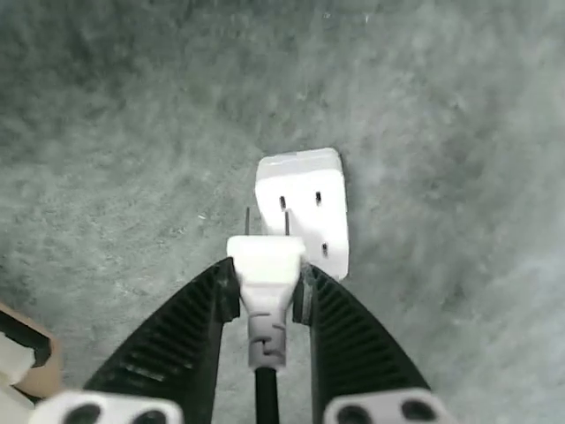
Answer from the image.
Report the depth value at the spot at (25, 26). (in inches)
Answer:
~5.4 inches
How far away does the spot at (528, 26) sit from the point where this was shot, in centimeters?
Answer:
~13.8 centimeters
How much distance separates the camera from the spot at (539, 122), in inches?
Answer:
~6.0 inches
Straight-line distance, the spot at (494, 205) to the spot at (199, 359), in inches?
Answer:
~5.4 inches
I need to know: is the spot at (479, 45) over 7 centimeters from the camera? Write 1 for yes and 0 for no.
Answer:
1
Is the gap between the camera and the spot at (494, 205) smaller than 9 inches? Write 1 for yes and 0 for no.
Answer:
1
